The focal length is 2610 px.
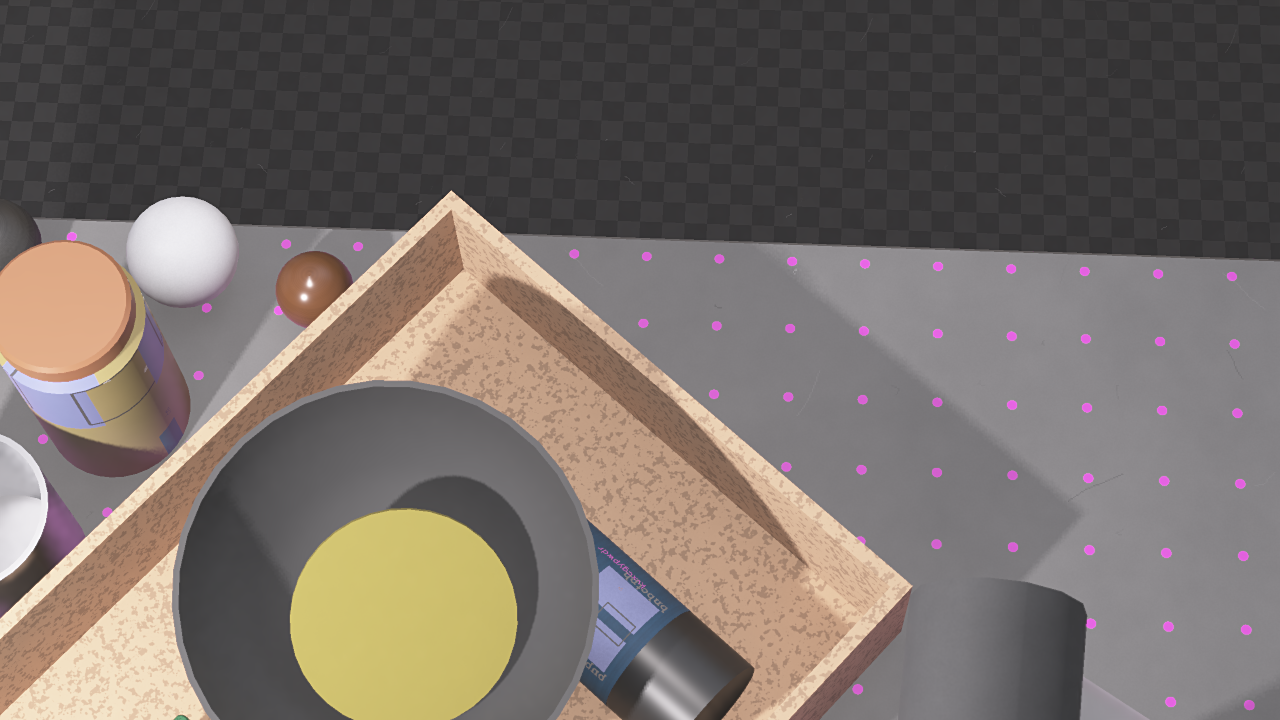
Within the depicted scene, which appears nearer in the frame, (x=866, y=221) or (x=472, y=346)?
(x=472, y=346)

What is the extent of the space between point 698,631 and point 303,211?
112.2 cm

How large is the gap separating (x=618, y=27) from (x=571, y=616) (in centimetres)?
120.7

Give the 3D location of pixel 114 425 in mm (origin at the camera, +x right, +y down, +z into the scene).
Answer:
(-251, 31, 1247)

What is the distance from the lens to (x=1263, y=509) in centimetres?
129.4

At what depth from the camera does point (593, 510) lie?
1.298 metres

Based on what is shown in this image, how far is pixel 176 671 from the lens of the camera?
50.07 inches

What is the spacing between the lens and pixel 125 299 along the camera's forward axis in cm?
119.6

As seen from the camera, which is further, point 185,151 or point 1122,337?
point 185,151

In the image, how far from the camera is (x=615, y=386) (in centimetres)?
130.0

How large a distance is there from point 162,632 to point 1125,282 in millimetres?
518

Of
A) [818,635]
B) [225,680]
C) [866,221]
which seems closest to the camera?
[225,680]

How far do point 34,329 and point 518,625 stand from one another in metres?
0.261

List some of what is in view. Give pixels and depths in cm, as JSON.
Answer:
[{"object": "bowl", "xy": [347, 480], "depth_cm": 123.0}, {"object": "ball", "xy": [310, 285], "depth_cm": 130.8}]

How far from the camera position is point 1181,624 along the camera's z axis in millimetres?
1272

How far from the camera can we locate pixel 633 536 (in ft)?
4.241

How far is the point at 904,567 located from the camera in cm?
128.6

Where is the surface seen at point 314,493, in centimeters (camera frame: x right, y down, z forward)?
(-15.3, 6.3, 122.7)
